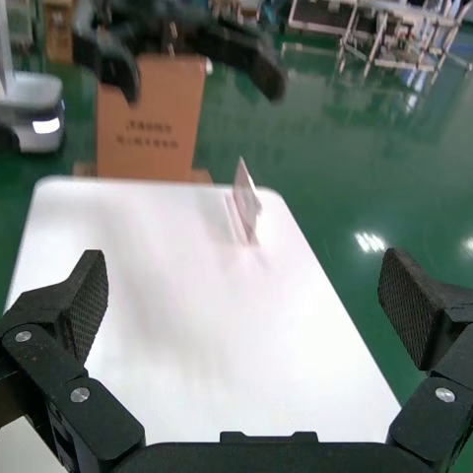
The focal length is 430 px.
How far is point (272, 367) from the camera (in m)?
0.647
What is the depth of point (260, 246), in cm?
87.0
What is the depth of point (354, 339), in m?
0.705
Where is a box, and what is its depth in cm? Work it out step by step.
Position in the image: (147, 132)
Edges: (96, 113), (198, 119)
Apparent size = √((198 - 96)² + (119 - 113)²) = 102 px
True size ≈ 43.9 cm
Depth = focal length × true size / apparent size = 430 × 43.9 / 102 = 185.1 cm
